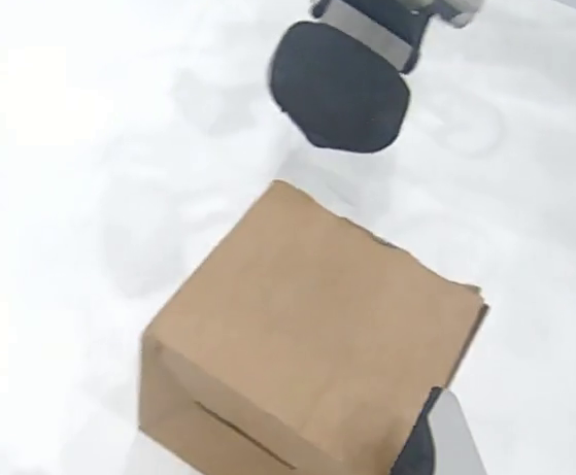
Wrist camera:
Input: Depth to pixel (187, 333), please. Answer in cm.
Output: It's roughly 13.7 cm from the lens.
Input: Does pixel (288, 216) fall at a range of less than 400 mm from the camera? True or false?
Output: true
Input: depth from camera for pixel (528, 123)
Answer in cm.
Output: Around 40.7 cm.
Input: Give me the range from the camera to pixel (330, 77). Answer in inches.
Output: Estimated at 8.8 in.
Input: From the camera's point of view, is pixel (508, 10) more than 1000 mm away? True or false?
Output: false
